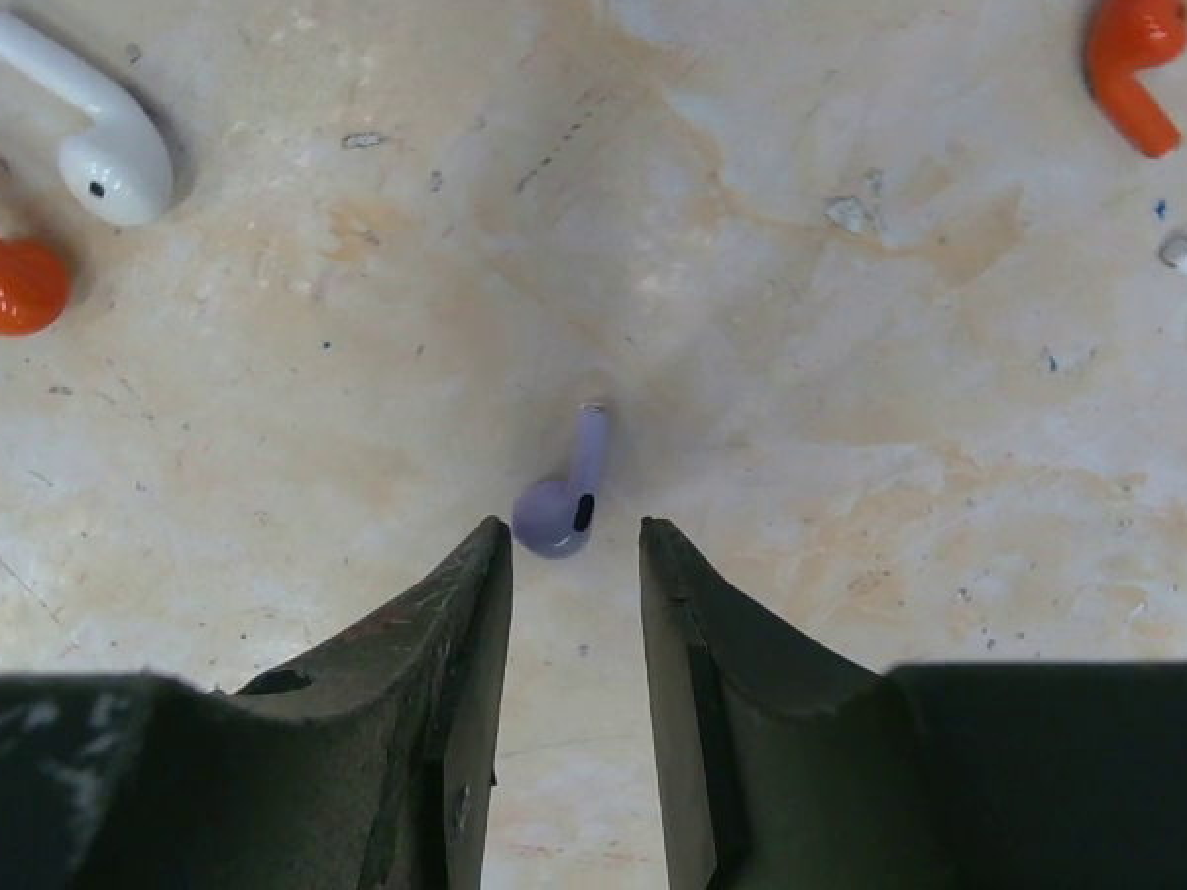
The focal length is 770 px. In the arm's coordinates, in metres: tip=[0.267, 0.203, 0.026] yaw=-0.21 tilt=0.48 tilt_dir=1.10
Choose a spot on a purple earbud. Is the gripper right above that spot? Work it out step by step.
Purple earbud: pixel (553, 511)
Spot straight below the gripper: (577, 516)
Gap right in the image ≈ -0.004 m
Gap up in the image ≈ -0.001 m
Image right, in the arm's axes = (cos(yaw), sin(yaw)) = (cos(-0.21), sin(-0.21)) = (0.978, -0.208)
Image up, in the arm's axes = (-sin(yaw), cos(yaw)) = (0.208, 0.978)
Move = gap right × image right + gap up × image up = -0.004 × (0.978, -0.208) + (-0.001) × (0.208, 0.978) = (-0.004, 0.000) m
Target = tip + move = (0.267, 0.203) + (-0.004, 0.000) = (0.263, 0.203) m
Distance to move = √((-0.004)² + 0.000²) = 0.004 m
Lined up (within 0.02 m)? 0.004 < 0.02, so yes
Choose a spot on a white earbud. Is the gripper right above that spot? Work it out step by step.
White earbud: pixel (116, 164)
Spot straight below the gripper: (577, 516)
Gap right in the image ≈ -0.069 m
Gap up in the image ≈ 0.067 m
Image right, in the arm's axes = (cos(yaw), sin(yaw)) = (cos(-0.21), sin(-0.21)) = (0.978, -0.208)
Image up, in the arm's axes = (-sin(yaw), cos(yaw)) = (0.208, 0.978)
Move = gap right × image right + gap up × image up = -0.069 × (0.978, -0.208) + 0.067 × (0.208, 0.978) = (-0.054, 0.080) m
Target = tip + move = (0.267, 0.203) + (-0.054, 0.080) = (0.213, 0.283) m
Distance to move = √((-0.054)² + 0.080²) = 0.097 m
Lined up (within 0.02 m)? 0.097 ≥ 0.02, so no
